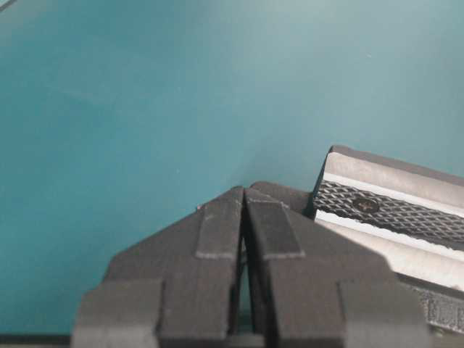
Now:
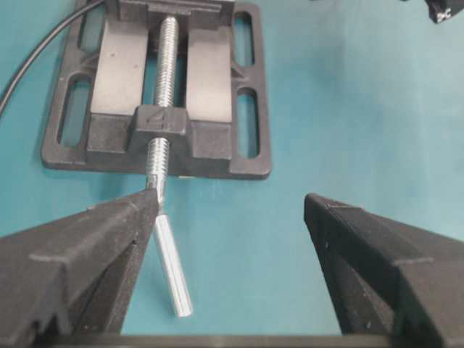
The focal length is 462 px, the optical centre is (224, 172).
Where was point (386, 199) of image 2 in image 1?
out of view
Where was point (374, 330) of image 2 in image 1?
on the gripper
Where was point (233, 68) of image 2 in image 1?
out of view
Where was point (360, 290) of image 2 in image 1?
on the gripper
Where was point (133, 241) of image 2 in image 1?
on the gripper
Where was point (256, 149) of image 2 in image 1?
out of view
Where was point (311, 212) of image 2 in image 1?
on the gripper
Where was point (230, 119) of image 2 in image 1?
out of view
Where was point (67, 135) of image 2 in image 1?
out of view
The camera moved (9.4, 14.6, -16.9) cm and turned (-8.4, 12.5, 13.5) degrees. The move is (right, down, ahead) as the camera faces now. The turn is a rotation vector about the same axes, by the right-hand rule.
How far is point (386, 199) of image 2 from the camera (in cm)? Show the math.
In image 1: out of view, so can't triangulate
Estimated depth: about 34.0 cm
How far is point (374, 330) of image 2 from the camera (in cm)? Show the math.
In image 1: it moves with the camera, so can't triangulate
Estimated depth: about 12.2 cm
